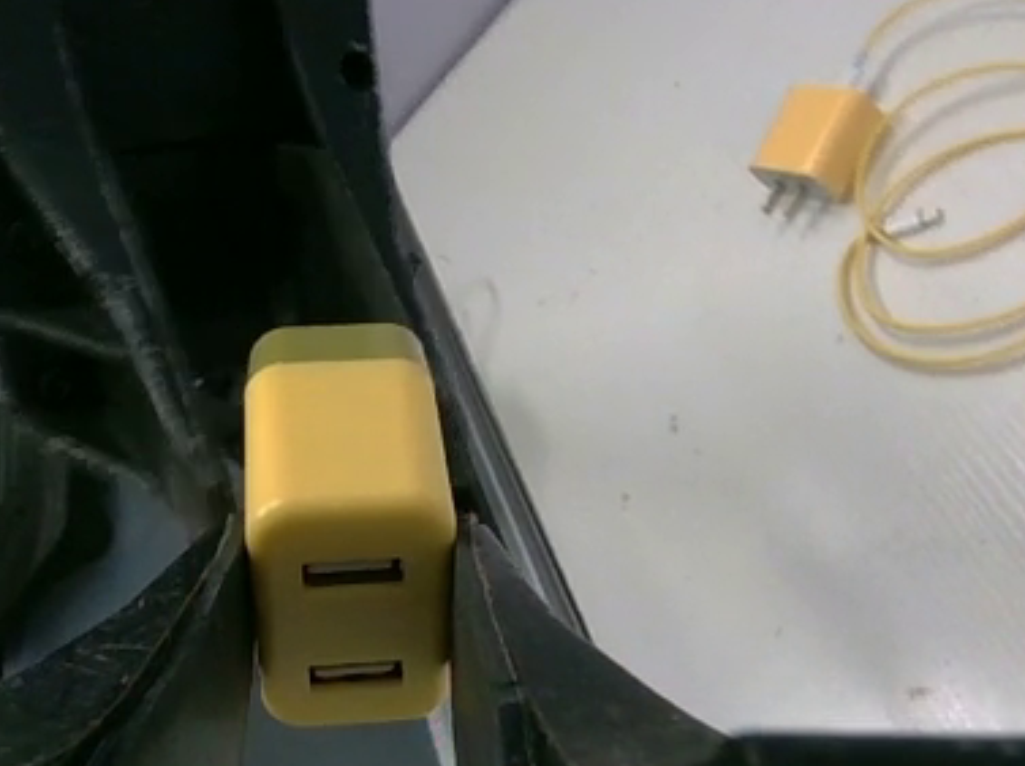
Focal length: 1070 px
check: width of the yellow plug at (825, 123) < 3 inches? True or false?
true
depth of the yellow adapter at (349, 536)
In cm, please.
13.4 centimetres
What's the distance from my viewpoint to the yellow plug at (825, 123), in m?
0.462 metres
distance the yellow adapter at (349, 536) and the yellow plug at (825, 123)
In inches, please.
16.0 inches
